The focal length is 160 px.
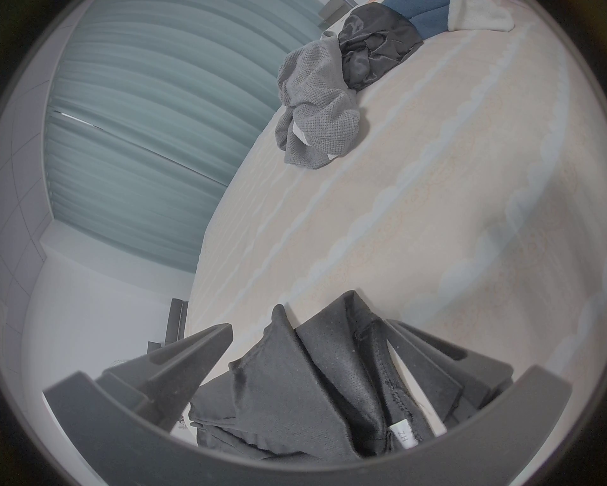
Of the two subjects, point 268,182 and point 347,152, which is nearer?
point 347,152

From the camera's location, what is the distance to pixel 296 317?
0.156m

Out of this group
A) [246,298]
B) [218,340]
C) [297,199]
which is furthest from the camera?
[246,298]

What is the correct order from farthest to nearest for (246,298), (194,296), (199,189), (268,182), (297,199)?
(199,189), (194,296), (268,182), (246,298), (297,199)

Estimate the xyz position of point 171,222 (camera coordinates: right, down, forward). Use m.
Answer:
(-1.441, -0.218, 1.499)

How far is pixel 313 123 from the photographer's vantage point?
0.531 ft

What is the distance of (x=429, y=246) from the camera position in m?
0.088

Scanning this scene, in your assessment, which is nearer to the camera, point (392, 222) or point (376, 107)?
point (392, 222)

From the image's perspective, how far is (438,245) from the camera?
8.4 centimetres

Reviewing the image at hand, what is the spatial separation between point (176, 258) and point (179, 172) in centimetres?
127.8

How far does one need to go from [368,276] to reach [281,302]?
0.108 m

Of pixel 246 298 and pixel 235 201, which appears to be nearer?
pixel 246 298

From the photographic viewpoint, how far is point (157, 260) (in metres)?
1.841

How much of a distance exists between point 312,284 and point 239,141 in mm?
1424

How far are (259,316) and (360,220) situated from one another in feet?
0.576

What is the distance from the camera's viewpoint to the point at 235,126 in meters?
1.060

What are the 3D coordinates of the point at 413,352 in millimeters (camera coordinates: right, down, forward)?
(50, 49, 57)

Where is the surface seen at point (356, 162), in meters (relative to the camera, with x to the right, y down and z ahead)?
(0.057, -0.086, 0.163)

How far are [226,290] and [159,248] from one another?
215.6 cm

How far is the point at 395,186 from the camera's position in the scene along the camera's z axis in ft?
0.391

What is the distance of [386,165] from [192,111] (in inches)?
58.20

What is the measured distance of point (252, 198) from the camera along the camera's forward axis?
16.64 inches

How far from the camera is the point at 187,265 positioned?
2048 mm
